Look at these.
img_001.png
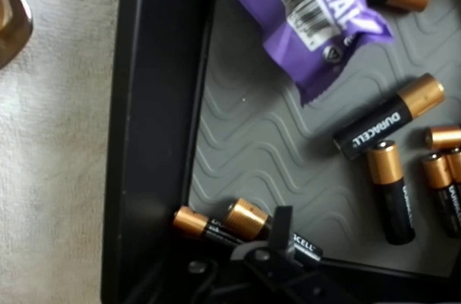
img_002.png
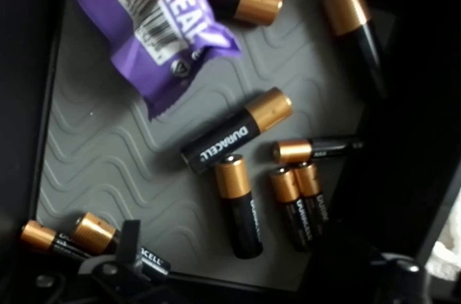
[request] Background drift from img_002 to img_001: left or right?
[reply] right
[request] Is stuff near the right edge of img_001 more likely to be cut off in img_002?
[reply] no
